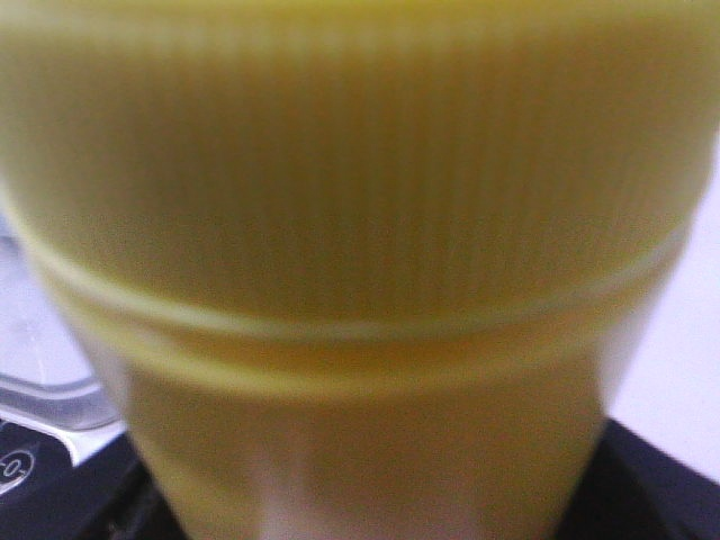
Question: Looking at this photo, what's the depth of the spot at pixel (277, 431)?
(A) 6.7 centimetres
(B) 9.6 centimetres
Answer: B

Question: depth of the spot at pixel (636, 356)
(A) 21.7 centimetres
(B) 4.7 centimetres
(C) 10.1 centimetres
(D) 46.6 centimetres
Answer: A

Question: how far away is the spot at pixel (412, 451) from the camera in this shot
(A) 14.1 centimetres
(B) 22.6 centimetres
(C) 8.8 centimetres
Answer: C

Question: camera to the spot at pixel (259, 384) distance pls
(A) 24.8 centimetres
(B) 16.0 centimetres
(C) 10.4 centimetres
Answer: C

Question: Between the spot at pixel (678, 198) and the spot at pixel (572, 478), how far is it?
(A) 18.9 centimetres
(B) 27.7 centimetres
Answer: A

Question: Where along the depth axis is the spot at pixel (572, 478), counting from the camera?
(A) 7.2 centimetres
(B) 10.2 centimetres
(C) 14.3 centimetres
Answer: A

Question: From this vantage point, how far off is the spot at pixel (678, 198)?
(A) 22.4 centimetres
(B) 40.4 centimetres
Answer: A

